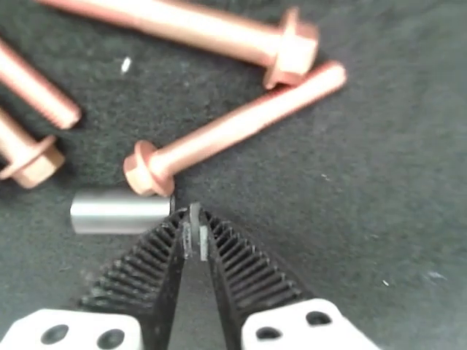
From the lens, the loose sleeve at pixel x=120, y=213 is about 4.8 inches away.
